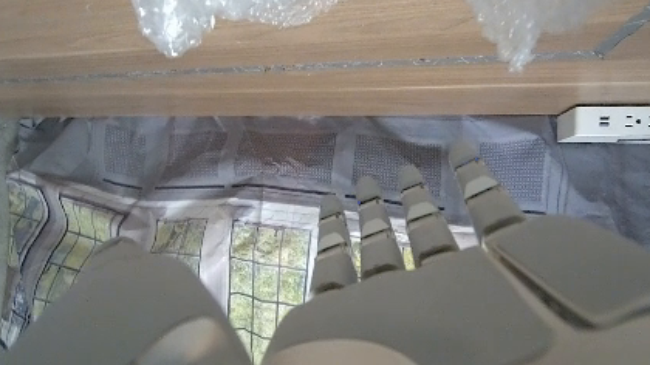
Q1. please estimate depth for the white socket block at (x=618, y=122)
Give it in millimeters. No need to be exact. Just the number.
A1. 514

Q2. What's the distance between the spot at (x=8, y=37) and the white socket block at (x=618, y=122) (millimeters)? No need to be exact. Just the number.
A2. 818

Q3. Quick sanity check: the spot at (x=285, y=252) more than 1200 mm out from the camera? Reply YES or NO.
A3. NO

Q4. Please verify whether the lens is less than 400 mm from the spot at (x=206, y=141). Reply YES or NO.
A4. NO

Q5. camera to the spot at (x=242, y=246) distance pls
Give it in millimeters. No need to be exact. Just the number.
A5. 670

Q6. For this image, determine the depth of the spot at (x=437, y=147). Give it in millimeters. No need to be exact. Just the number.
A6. 648

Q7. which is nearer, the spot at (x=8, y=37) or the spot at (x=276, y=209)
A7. spot at (x=8, y=37)

